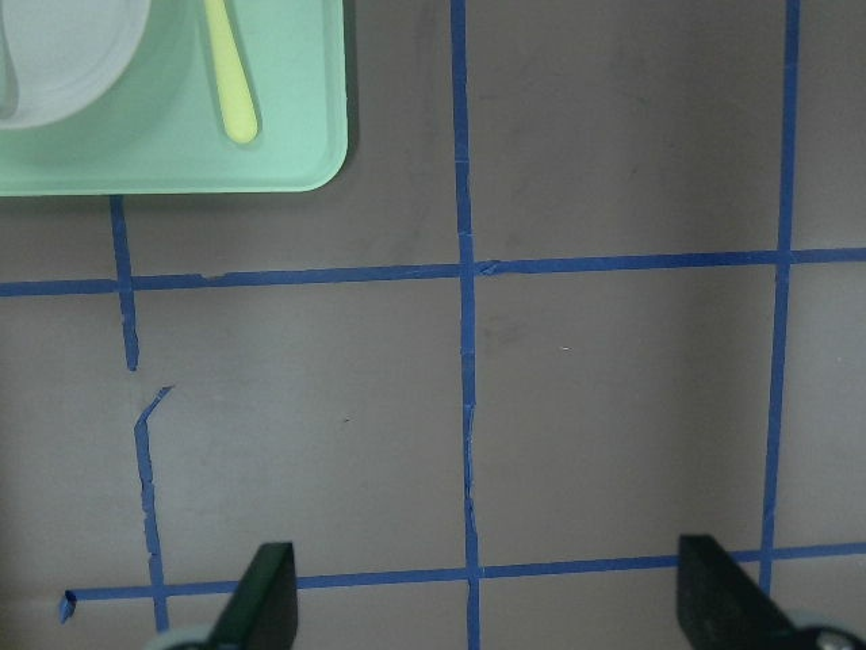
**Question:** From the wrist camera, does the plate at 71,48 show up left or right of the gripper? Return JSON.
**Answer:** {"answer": "left"}

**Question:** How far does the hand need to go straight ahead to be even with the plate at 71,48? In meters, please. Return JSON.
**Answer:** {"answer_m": 0.275}

